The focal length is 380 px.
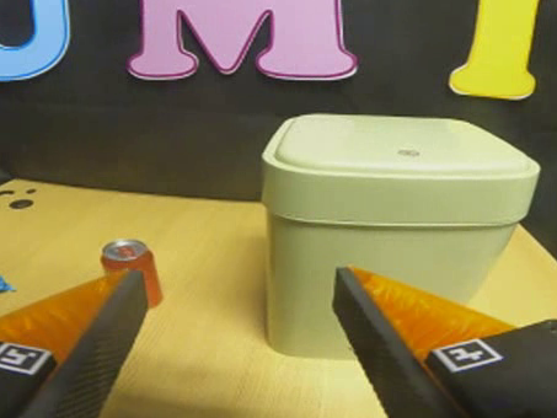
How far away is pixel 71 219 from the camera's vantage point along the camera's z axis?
26.09 inches

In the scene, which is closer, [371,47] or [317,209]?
[317,209]

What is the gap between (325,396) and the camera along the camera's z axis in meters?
0.341

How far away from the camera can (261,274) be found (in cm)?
56.6

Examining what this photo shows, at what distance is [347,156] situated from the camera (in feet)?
0.834

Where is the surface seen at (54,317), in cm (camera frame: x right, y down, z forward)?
(-6.9, 4.3, 9.8)

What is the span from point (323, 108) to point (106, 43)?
38.5cm

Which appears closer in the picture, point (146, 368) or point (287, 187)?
point (287, 187)

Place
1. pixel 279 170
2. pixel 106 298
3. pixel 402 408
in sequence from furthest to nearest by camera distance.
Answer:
pixel 279 170 → pixel 106 298 → pixel 402 408

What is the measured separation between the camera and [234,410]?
12.61 inches

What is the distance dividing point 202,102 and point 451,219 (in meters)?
0.473

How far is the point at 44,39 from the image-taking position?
483 millimetres

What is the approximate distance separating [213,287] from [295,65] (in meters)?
0.397

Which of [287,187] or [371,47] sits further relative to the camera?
[371,47]

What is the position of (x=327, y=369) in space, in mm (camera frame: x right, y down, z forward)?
(60, 209, 380)

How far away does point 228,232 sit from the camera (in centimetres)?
67.7

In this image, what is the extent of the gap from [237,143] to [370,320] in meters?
0.565

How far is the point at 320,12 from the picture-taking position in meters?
0.475

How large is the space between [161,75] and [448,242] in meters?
0.513

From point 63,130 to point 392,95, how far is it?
62.0cm

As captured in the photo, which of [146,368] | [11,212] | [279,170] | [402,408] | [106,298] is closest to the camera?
[402,408]

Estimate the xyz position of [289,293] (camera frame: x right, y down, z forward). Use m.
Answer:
(0.011, 0.082, 0.310)

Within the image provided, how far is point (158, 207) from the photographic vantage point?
0.752 meters
